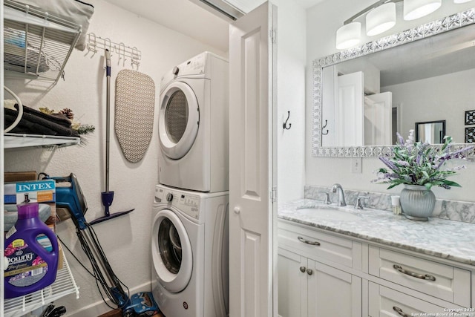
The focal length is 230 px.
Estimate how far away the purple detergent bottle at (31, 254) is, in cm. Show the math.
Endpoints: (31, 202), (31, 293)
Actual size ≈ 27.5 cm
Apparent size = 293 - 202 = 91 px
Distance from the camera = focal length * actual size / apparent size = 230 * 27.5 / 91 = 69.5 cm
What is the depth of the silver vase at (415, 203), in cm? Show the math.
Endpoints: (399, 201), (435, 201)
Actual size ≈ 21.7 cm
Apparent size = 435 - 399 = 36 px
Distance from the camera = focal length * actual size / apparent size = 230 * 21.7 / 36 = 138.6 cm
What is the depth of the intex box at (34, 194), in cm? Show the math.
Endpoints: (6, 183), (6, 231)
Actual size ≈ 18.6 cm
Apparent size = 231 - 183 = 48 px
Distance from the camera = focal length * actual size / apparent size = 230 * 18.6 / 48 = 89.1 cm
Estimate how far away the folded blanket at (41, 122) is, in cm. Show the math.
Endpoints: (4, 127), (77, 132)
Actual size ≈ 25.4 cm
Apparent size = sqrt((77 - 4)^2 + (132 - 127)^2) = 73 px
Distance from the camera = focal length * actual size / apparent size = 230 * 25.4 / 73 = 80.0 cm
